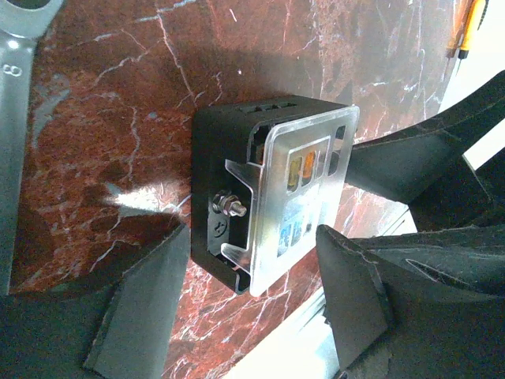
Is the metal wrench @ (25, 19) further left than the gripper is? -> Yes
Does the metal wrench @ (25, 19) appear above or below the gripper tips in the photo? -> Above
